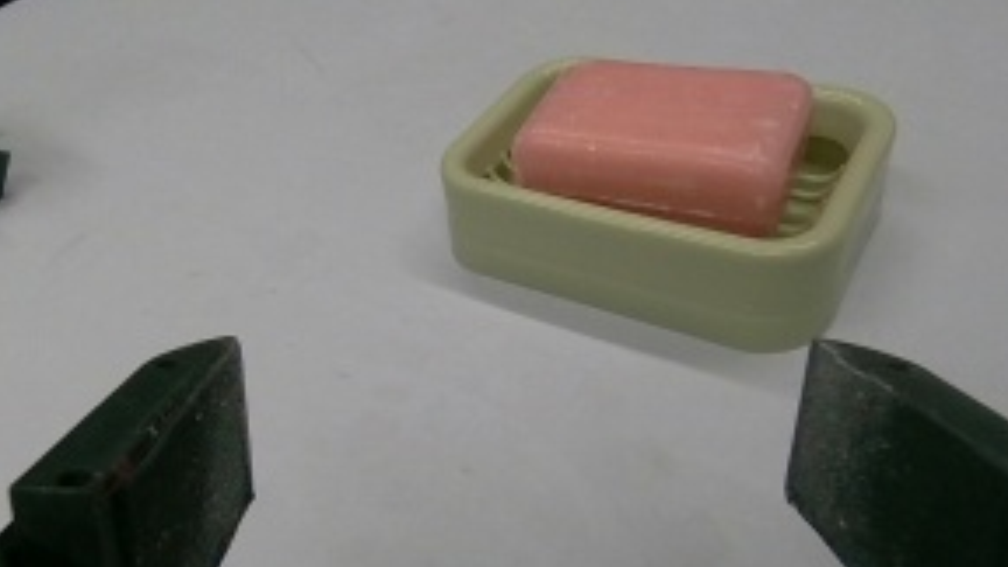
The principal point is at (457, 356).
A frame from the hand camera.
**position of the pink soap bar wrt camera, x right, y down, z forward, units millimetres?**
[57, -58, 205]

